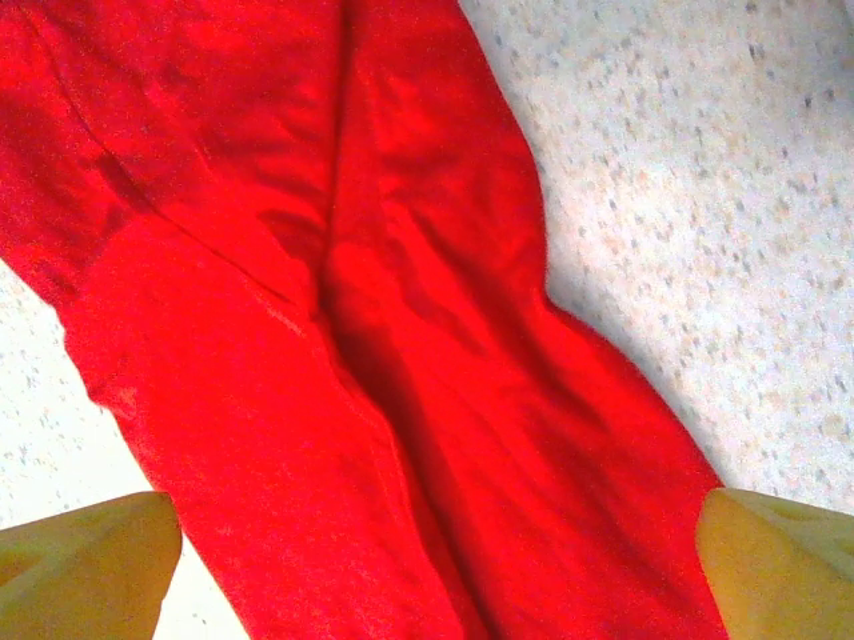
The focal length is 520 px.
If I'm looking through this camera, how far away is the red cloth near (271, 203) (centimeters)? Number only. 21.2
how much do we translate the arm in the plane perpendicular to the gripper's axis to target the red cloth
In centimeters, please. left: 6.6 / up: 2.3
